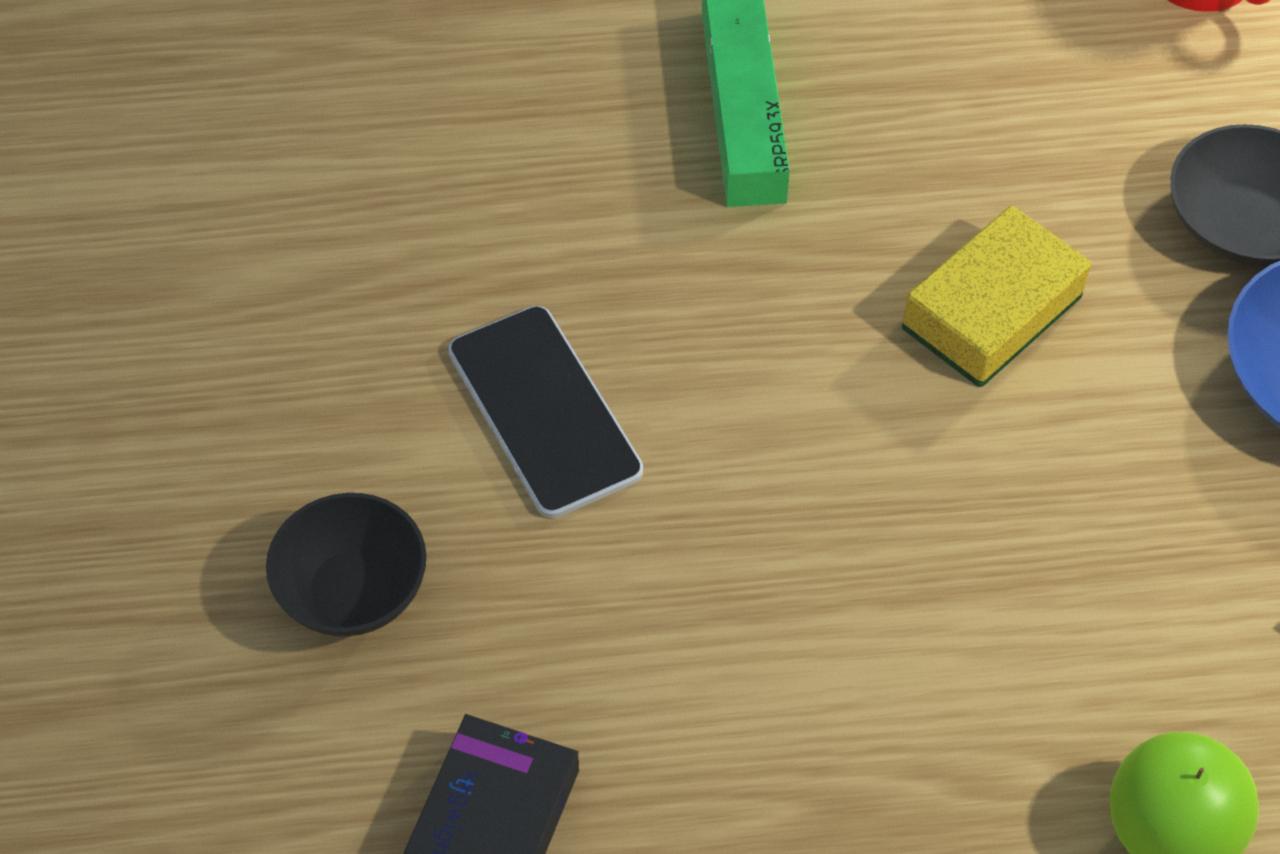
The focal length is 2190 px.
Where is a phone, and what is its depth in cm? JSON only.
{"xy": [545, 411], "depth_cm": 144.4}
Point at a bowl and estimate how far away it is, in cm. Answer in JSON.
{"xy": [346, 564], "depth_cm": 138.6}
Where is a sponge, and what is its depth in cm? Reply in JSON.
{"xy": [995, 295], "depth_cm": 145.8}
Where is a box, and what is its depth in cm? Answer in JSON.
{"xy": [746, 102], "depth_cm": 155.4}
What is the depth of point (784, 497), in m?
1.418
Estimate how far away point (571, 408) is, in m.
1.446
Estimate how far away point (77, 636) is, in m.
1.362
